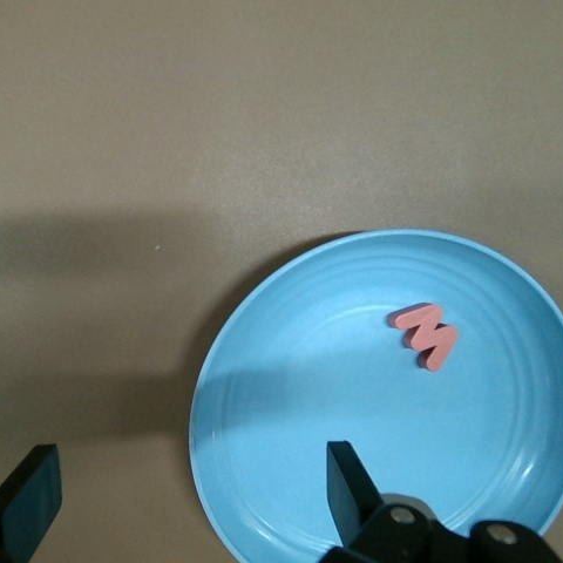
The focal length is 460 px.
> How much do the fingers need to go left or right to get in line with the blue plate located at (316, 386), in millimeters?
right 59 mm
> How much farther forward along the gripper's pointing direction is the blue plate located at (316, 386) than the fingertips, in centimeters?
approximately 6.9 cm
